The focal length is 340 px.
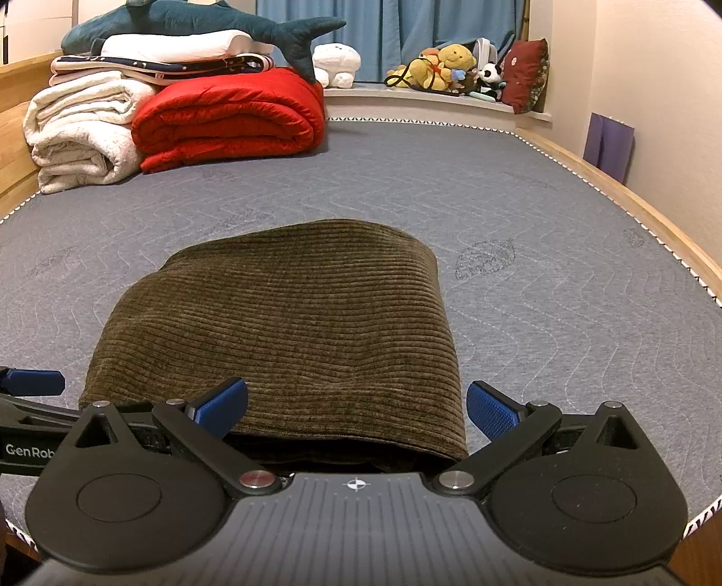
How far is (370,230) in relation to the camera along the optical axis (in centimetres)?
36.7

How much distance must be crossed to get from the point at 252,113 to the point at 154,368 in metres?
0.802

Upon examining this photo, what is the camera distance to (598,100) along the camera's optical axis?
107.3 cm

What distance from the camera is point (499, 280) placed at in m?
0.444

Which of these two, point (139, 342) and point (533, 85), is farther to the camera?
point (533, 85)

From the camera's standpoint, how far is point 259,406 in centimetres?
21.1

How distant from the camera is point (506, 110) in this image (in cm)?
126.8

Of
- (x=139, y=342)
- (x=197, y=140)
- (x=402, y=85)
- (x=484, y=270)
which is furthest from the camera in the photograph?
(x=402, y=85)

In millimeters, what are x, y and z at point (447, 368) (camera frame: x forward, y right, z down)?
(246, 65, 48)

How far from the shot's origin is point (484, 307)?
1.305ft

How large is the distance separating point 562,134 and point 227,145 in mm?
1493

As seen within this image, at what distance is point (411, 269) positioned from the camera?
0.324m

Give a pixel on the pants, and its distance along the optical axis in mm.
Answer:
[289, 325], 287 mm

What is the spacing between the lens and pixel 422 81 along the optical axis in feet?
4.407

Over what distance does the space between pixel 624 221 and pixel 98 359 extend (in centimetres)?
104.4

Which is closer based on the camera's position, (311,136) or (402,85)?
(311,136)

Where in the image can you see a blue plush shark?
(203, 22)

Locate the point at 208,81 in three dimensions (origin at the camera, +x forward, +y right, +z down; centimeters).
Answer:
(74.7, -44.2, -65.1)

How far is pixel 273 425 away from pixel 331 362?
0.078 m
